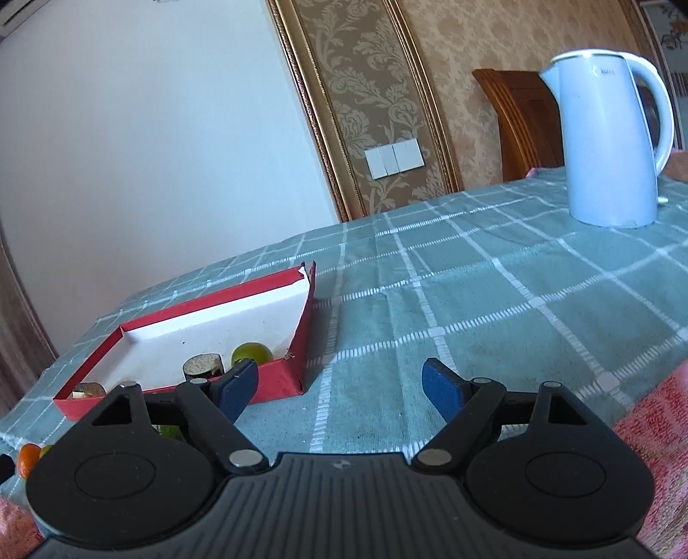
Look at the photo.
Operator: How far is the spot at pixel (156,68) to the spot at pixel (164,371) (centimetres)? Just the number.
Robot: 95.9
Operator: Please compare the spot at pixel (320,28) and the spot at pixel (246,338) and say which is nearer to the camera.
Robot: spot at pixel (246,338)
Operator: Find out if the spot at pixel (156,68) is farther than 40 cm from the camera
Answer yes or no.
Robot: Yes
Operator: What's the camera's distance to the spot at pixel (164,371) (centimetres)? Just the number.
Robot: 31.1
Operator: For this image, determine the depth of the spot at pixel (540,156). In centimetres, please. Just the number.
Robot: 88.7
Operator: What's the straight distance from the spot at pixel (246,338) over to the spot at pixel (540,156) (centimetres)? Just the number.
Robot: 108.7
